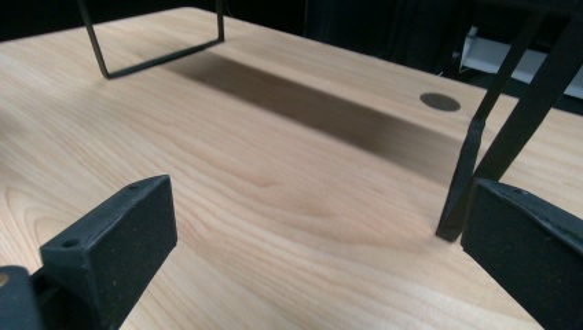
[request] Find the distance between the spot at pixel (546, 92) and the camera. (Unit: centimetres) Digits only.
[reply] 11.6
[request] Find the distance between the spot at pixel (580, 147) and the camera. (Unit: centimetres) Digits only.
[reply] 26.9
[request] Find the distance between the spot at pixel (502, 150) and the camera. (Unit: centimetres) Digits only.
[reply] 13.0
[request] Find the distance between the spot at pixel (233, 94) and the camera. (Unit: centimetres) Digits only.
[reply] 29.0
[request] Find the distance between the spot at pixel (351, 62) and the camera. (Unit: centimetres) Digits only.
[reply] 38.2
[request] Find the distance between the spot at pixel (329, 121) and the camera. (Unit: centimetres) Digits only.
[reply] 26.7
